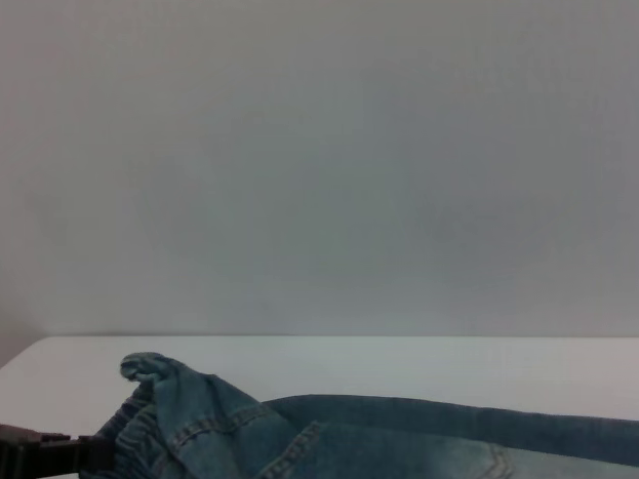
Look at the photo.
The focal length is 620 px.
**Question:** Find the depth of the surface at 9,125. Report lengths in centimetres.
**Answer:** ~56.7 cm.

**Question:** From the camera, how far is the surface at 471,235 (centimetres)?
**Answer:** ~41.3 cm.

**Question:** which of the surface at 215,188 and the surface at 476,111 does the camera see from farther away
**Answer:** The surface at 215,188.

